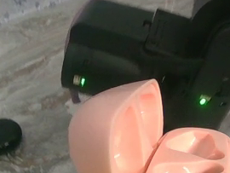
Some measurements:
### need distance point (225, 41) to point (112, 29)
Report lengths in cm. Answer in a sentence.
I'd say 7.3 cm.

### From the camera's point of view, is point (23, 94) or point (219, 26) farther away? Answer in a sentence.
The more distant is point (23, 94).

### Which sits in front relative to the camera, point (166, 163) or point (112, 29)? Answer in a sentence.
I'd say point (166, 163).

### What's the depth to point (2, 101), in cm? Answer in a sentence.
It's roughly 48.7 cm from the lens.

